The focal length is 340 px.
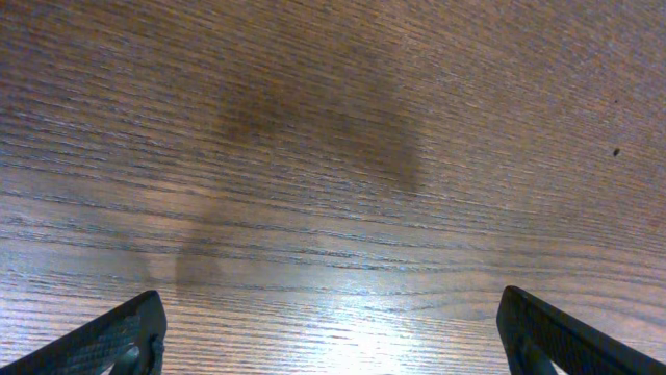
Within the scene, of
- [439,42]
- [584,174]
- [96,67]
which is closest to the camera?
[96,67]

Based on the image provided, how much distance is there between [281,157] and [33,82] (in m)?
0.07

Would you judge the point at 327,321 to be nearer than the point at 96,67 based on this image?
No

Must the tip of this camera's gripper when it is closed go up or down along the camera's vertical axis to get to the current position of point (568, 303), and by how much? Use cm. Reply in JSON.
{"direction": "down", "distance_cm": 1.9}

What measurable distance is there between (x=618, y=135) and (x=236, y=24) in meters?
0.15

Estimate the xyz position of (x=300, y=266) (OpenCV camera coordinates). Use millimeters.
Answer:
(-11, 26, 114)

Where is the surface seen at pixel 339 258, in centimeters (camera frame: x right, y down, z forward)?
(0.2, 2.4, 11.7)

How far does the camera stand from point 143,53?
89 mm

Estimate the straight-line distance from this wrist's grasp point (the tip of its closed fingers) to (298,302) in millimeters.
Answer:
25

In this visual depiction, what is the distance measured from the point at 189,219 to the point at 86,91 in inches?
1.69

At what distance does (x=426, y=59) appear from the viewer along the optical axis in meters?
0.11

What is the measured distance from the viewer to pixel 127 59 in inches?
3.47

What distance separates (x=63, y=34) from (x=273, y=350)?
11.2 centimetres

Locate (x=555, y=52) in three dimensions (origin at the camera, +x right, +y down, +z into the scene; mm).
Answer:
(80, -49, 121)

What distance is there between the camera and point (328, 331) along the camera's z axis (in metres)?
0.12

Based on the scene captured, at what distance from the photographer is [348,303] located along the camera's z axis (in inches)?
4.81

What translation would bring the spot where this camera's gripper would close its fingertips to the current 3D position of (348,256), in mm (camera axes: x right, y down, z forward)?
(6, -10, 23)

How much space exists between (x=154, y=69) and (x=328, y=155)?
0.05m

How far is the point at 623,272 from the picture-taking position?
15.6 cm

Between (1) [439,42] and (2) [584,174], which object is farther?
(2) [584,174]

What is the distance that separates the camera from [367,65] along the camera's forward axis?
0.343ft

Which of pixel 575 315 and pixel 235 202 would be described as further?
pixel 575 315

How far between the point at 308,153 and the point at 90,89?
61mm

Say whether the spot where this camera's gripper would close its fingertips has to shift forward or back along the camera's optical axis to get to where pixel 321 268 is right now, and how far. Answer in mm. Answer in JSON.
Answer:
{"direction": "forward", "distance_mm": 21}

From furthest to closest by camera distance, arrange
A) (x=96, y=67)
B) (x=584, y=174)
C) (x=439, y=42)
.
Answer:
(x=584, y=174)
(x=439, y=42)
(x=96, y=67)

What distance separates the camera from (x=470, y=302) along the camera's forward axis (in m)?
0.14

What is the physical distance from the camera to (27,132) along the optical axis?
0.283ft
